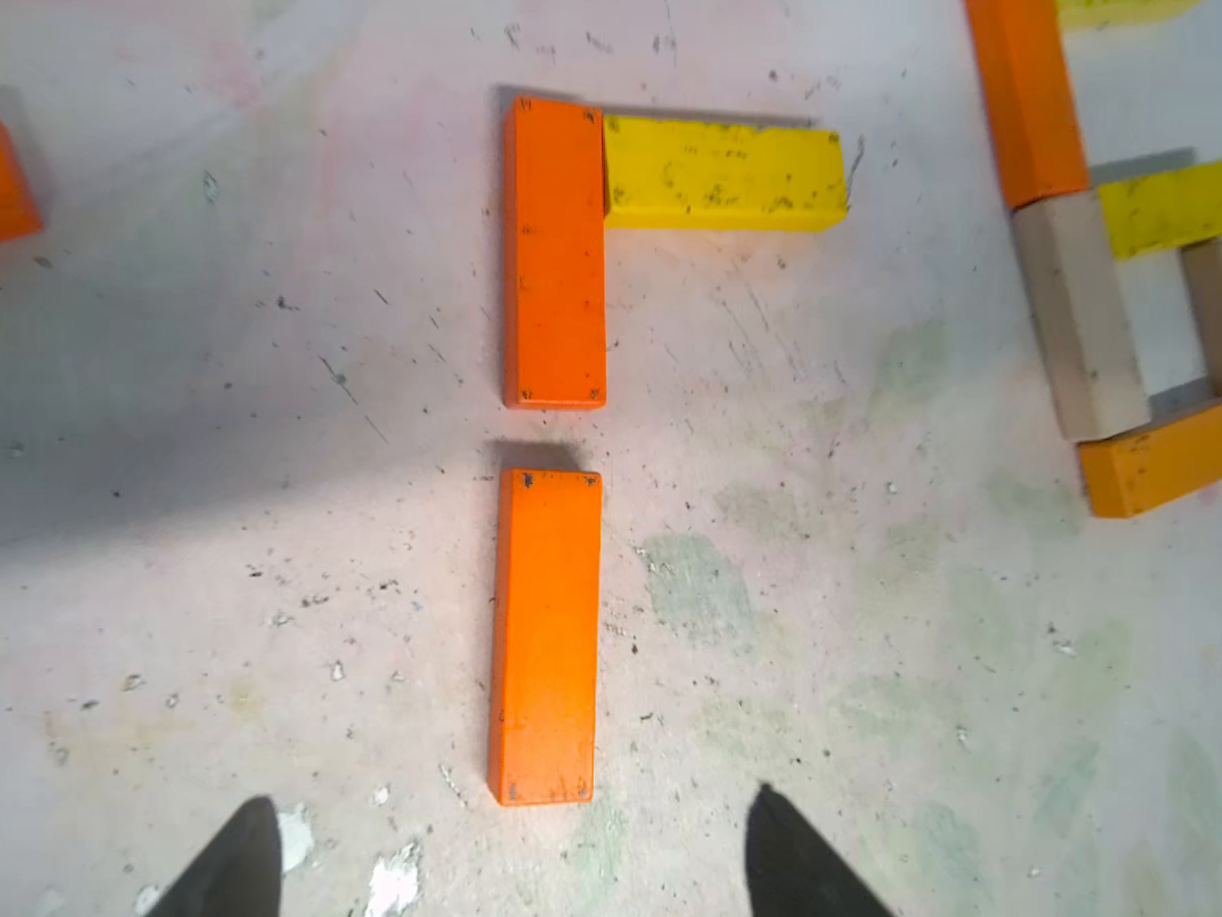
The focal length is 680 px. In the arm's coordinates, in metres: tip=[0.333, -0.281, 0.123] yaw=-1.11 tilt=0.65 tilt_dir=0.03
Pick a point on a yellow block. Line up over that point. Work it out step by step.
Yellow block: at (723, 172)
Going straight down, the gripper lands at: (398, 648)
Offset right in the image: about 0.101 m
Offset up in the image: about 0.138 m
Image right, in the arm's axes = (cos(yaw), sin(yaw)) = (cos(-1.11), sin(-1.11)) = (0.445, -0.896)
Image up, in the arm's axes = (-sin(yaw), cos(yaw)) = (0.896, 0.445)
Move = offset right * image right + offset up * image up = 0.101 * (0.445, -0.896) + 0.138 * (0.896, 0.445) = (0.169, -0.029) m
New position = tip + move = (0.333, -0.281) + (0.169, -0.029) = (0.502, -0.310) m
Length of the move = sqrt(0.169^2 + (-0.029)^2) = 0.171 m
Already lined up (within 0.02 m)? 0.171 >= 0.02, so no
